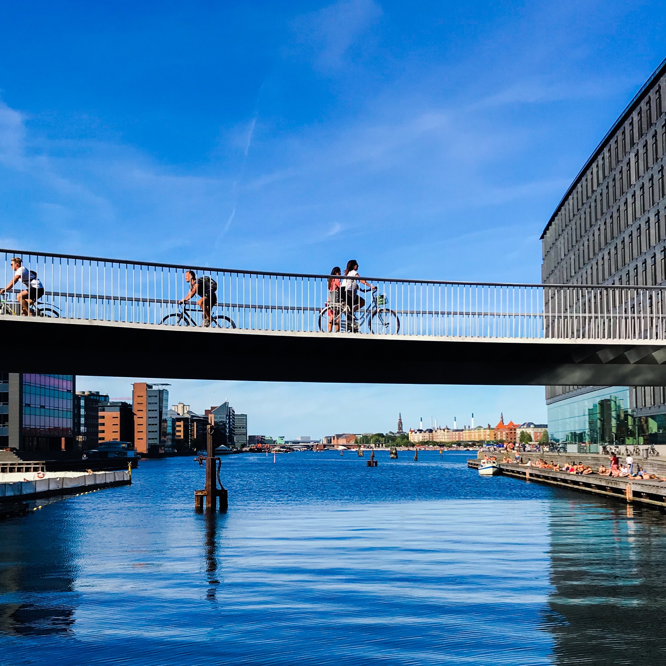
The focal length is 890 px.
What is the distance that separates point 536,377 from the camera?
28050mm

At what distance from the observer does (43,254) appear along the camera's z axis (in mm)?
21984

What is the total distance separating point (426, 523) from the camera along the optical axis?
45260 millimetres

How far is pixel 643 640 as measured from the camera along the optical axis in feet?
56.1

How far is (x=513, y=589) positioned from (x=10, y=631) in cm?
1203

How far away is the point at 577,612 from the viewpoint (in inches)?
774

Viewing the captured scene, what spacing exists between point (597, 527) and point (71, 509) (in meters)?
33.5

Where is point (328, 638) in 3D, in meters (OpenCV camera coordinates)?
(-0.09, 5.86, 17.09)

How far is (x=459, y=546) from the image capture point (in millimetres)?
33428

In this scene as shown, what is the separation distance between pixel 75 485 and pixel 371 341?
58.4 metres

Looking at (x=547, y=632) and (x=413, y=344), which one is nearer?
(x=547, y=632)

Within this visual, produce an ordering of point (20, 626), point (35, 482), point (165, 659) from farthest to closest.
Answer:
1. point (35, 482)
2. point (20, 626)
3. point (165, 659)

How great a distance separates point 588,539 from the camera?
3595 centimetres

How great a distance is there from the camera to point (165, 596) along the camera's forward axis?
72.5ft

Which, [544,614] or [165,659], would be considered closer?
[165,659]

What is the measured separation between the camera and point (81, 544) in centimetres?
3614

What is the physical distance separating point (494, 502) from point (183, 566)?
127 feet

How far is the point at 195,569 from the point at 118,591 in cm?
439

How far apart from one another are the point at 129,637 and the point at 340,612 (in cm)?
469

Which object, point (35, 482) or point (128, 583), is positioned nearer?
point (128, 583)

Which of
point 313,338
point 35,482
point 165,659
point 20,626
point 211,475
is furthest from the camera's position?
point 35,482

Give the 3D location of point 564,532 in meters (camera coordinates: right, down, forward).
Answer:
(10.14, 8.71, 39.04)

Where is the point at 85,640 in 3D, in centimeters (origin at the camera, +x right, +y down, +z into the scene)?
(-476, 592, 1710)
